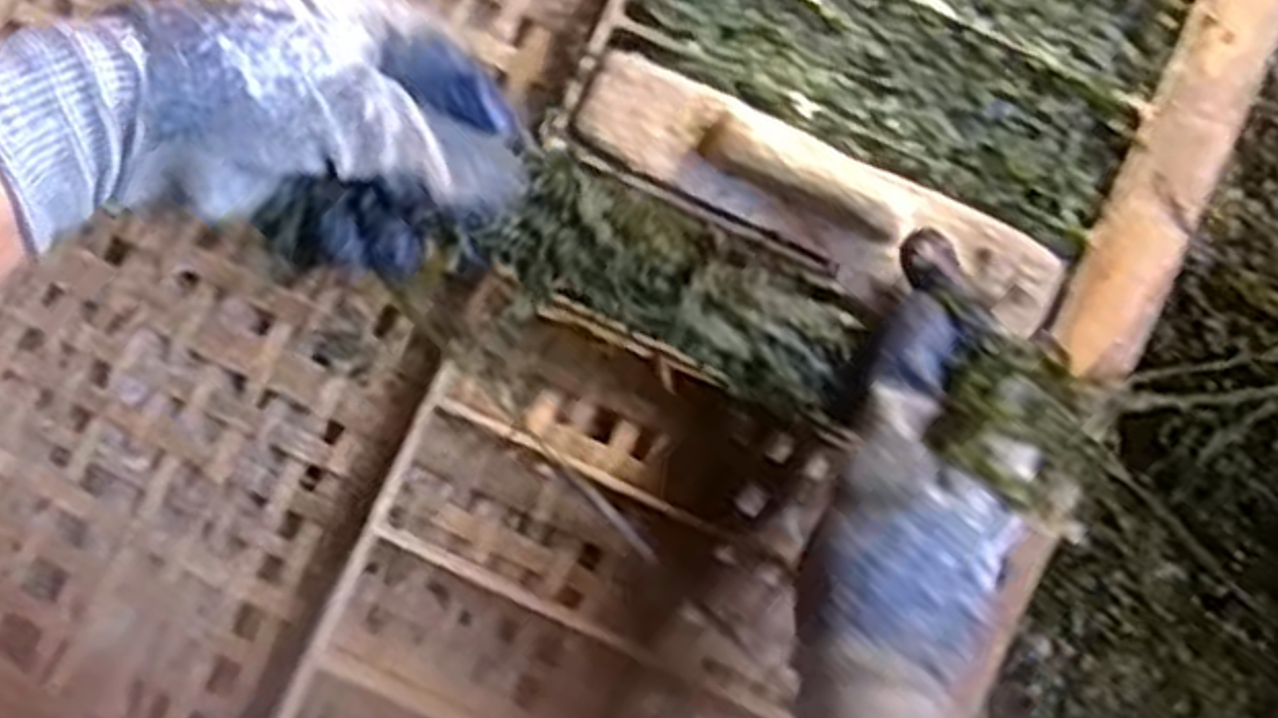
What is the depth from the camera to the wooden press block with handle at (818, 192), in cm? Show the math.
Edge pixels: (583, 99), (1047, 315)
Physical span across the view ≈ 21.0 cm
Apparent span = √((1047 - 583)² + (315 - 99)²) = 512 px
Focal length ≈ 1330 px
Distance from the camera = focal length × physical span / apparent span = 1330 × 21.0 / 512 = 54.6 cm
